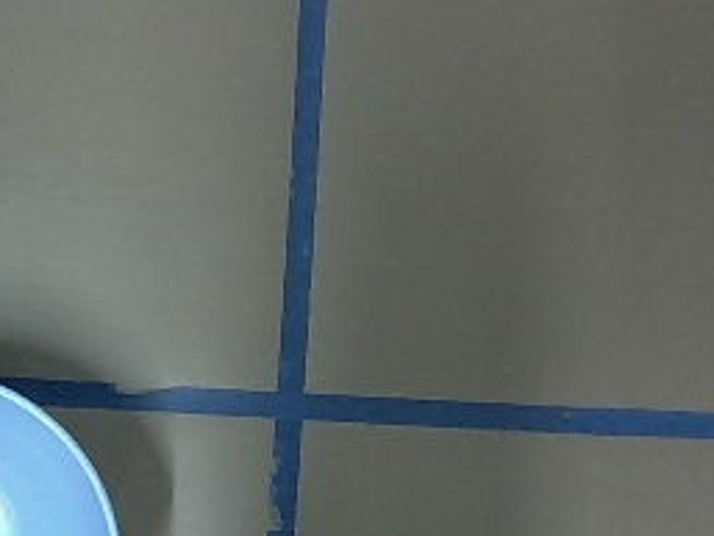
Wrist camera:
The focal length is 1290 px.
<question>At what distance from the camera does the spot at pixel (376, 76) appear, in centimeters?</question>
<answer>47.4 cm</answer>
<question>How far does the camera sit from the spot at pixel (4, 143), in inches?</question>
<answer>18.0 in</answer>
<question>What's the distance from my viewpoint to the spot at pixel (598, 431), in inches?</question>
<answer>19.0 in</answer>
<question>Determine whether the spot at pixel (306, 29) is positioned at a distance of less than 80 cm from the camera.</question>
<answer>Yes</answer>
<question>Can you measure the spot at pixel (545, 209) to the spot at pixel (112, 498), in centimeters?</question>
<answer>19.0 cm</answer>
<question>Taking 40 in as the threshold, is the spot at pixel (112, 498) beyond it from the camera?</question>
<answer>No</answer>
